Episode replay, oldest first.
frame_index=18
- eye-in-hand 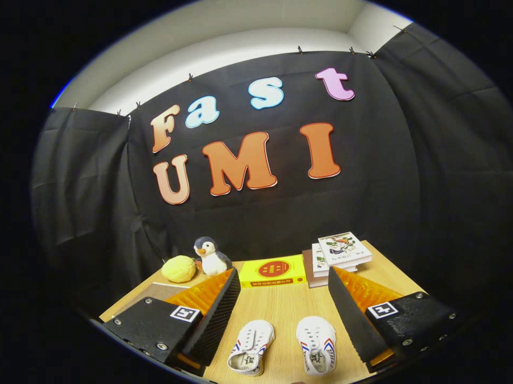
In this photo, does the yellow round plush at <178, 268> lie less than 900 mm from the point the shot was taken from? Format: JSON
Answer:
{"value": true}
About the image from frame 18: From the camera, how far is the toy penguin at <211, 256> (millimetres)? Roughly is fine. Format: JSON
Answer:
{"value_mm": 680}
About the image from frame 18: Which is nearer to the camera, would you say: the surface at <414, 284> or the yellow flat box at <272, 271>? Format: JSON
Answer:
{"value": "surface at <414, 284>"}
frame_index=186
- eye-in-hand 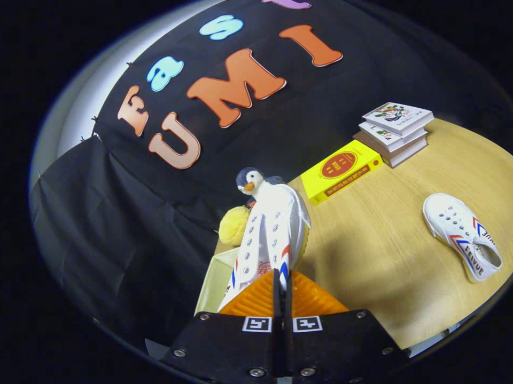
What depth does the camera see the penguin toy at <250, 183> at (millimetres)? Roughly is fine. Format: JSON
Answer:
{"value_mm": 591}
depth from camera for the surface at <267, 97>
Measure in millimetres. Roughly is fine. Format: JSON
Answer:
{"value_mm": 634}
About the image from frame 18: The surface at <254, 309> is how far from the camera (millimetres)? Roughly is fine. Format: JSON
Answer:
{"value_mm": 439}
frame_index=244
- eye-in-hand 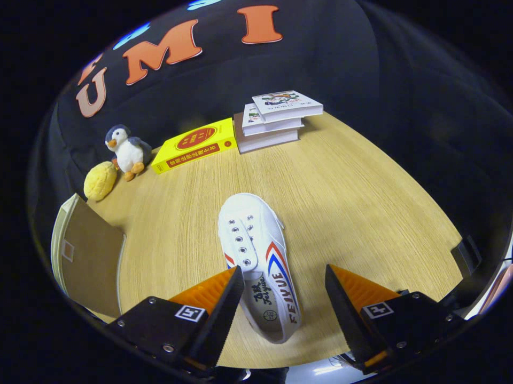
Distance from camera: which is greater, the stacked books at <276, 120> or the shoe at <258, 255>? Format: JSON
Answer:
{"value": "stacked books"}
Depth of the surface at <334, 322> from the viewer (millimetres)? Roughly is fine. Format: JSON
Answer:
{"value_mm": 140}
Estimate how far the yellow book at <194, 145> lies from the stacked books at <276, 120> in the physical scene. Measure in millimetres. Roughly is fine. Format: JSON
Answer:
{"value_mm": 243}
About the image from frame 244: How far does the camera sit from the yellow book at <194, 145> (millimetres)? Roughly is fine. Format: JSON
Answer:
{"value_mm": 474}
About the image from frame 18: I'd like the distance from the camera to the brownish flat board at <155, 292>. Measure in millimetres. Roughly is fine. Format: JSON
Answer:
{"value_mm": 549}
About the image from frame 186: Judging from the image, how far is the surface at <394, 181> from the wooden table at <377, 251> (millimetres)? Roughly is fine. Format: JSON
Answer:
{"value_mm": 234}
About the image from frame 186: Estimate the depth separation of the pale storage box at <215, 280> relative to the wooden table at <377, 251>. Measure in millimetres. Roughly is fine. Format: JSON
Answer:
{"value_mm": 91}
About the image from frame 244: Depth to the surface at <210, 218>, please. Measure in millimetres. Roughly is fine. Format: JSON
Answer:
{"value_mm": 313}
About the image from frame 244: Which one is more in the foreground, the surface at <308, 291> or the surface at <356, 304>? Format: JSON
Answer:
{"value": "surface at <356, 304>"}
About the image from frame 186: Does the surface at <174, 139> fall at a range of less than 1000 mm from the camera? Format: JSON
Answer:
{"value": true}
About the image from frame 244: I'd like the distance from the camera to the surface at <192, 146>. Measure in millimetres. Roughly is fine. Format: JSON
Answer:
{"value_mm": 471}
